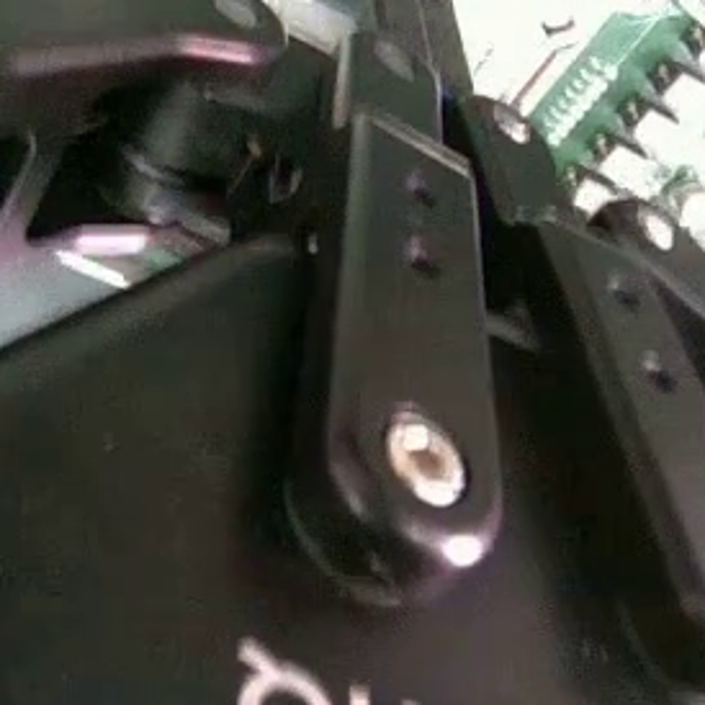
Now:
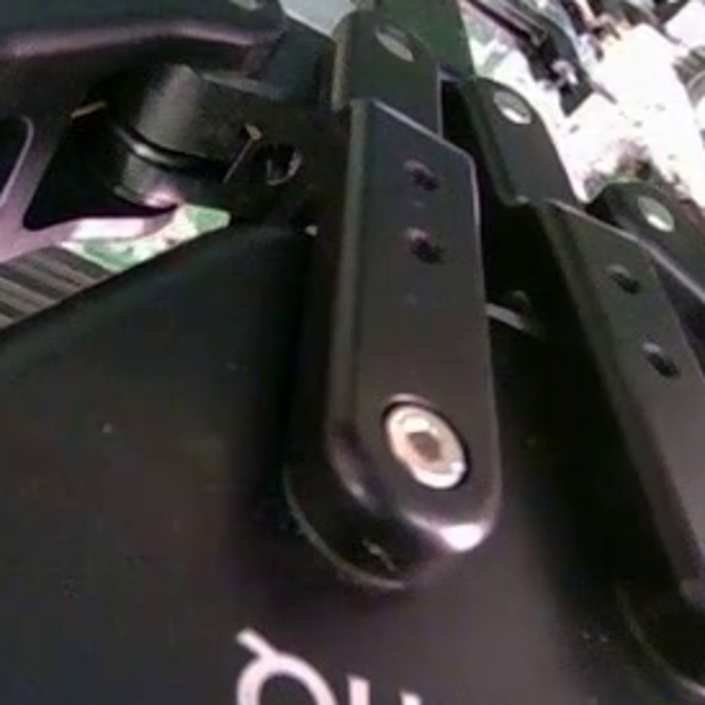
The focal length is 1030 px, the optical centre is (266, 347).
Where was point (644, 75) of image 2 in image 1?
out of view
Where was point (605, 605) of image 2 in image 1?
on the gripper
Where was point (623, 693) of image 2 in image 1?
on the gripper
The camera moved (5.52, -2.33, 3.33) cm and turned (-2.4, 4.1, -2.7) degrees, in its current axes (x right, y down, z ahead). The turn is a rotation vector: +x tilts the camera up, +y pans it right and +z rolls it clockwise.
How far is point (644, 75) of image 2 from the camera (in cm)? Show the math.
In image 1: out of view, so can't triangulate
Depth ≈ 16.8 cm
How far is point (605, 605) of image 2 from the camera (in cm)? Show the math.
In image 1: it moves with the camera, so can't triangulate
Depth ≈ 6.9 cm
